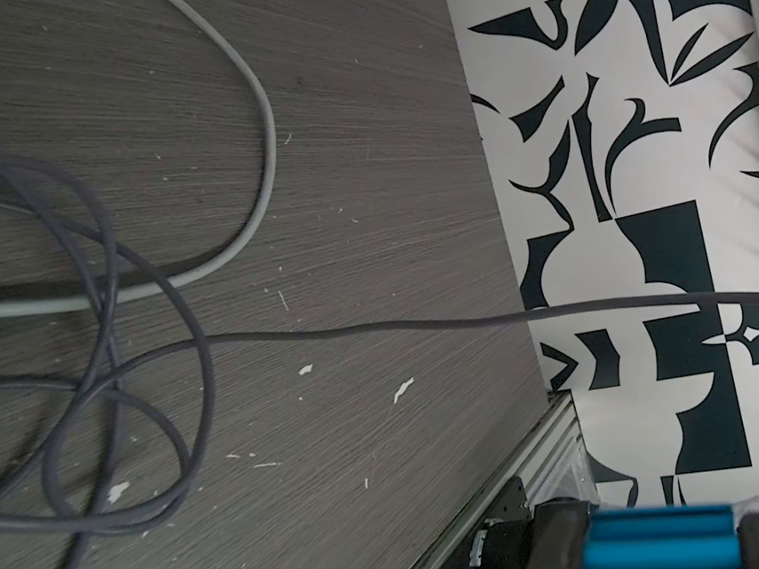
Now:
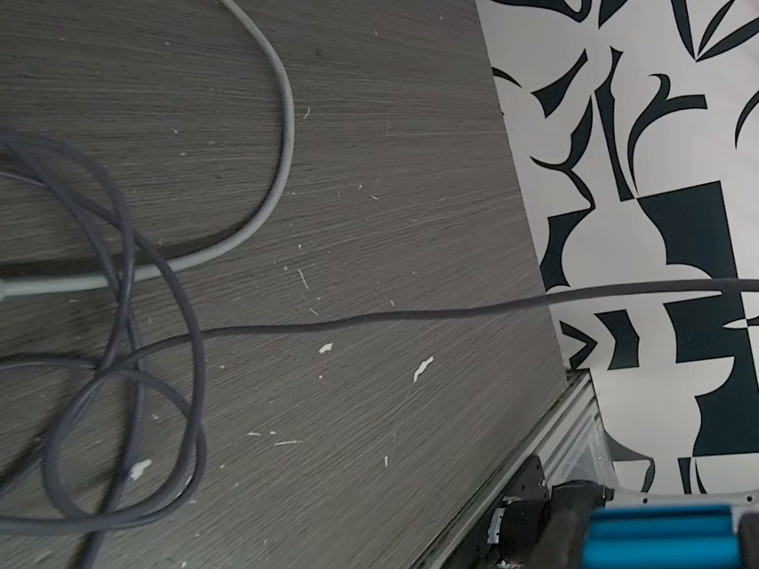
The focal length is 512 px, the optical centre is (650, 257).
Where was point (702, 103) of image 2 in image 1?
[676, 125]
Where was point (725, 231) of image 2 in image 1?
[701, 249]
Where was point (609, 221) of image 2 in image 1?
[587, 242]
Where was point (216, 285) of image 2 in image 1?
[197, 307]
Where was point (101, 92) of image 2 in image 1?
[86, 119]
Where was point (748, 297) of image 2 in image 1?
[725, 312]
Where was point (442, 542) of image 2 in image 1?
[423, 566]
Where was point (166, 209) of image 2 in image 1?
[148, 232]
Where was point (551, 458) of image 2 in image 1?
[532, 480]
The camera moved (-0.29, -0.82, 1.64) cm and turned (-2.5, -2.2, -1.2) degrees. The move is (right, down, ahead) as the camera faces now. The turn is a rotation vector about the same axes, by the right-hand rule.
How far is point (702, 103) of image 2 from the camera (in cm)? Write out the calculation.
In image 1: (676, 125)
Lens distortion: small, but non-square pixels can throw off triangulation
Depth ~ 75.9 cm
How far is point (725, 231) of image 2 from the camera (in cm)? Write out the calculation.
In image 1: (701, 249)
Lens distortion: small
With the camera's turn undone = (701, 249) rotated by (2.5, 2.2, 1.2) degrees = (721, 228)
Disparity in x = 721 - 725 = -4 px, too small to triangulate
Depth ~ 79.2 cm
